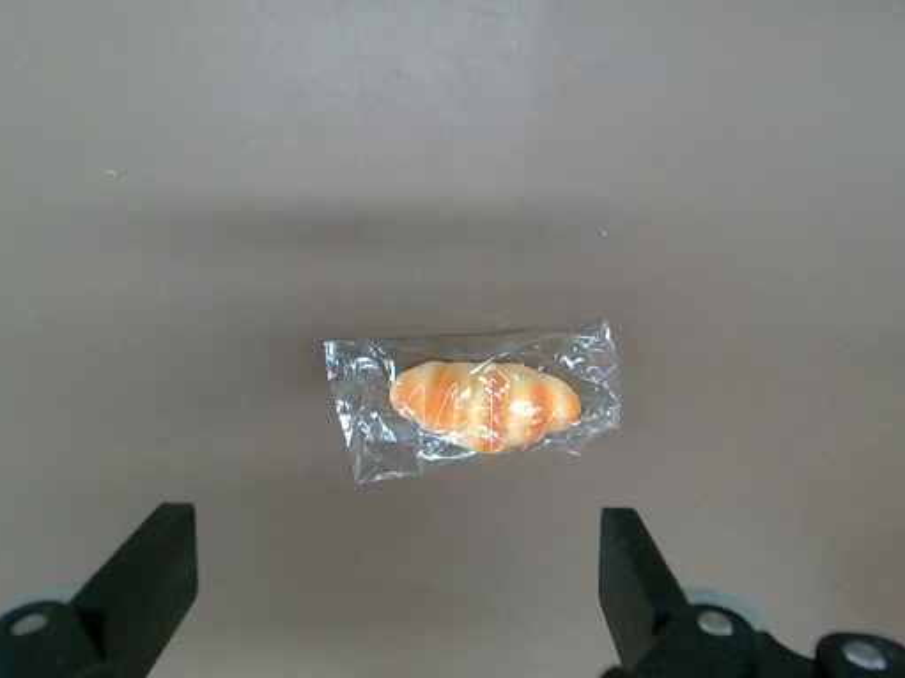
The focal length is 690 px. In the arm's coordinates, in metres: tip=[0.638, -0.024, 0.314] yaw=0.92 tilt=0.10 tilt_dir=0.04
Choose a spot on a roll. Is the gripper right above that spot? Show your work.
Roll: pixel (484, 406)
Where the gripper would land: (394, 231)
Error right in the image ≈ 0.056 m
Error up in the image ≈ -0.112 m
Image right, in the arm's axes = (cos(yaw), sin(yaw)) = (cos(0.92), sin(0.92)) = (0.606, 0.796)
Image up, in the arm's axes = (-sin(yaw), cos(yaw)) = (-0.796, 0.606)
Move = error right · image right + error up · image up = 0.056 · (0.606, 0.796) + (-0.112) · (-0.796, 0.606) = (0.123, -0.023) m
Goal = tip + move = (0.638, -0.024) + (0.123, -0.023) = (0.761, -0.047) m
Length of the move = √(0.123² + (-0.023)²) = 0.125 m
Lined up (within 0.02 m)? 0.125 ≥ 0.02, so no
